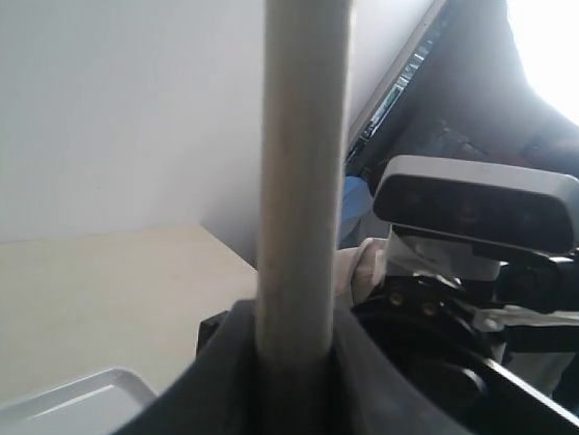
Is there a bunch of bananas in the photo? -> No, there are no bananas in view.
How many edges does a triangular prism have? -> Nine edges
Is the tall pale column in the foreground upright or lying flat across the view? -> It appears upright, running from the top of the view to the bottom.
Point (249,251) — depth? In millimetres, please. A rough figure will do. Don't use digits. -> one thousand three hundred fifteen millimetres
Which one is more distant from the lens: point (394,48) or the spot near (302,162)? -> point (394,48)
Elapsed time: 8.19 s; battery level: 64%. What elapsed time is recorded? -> The elapsed time recorded is 8.19 s.
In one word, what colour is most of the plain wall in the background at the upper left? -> Grey
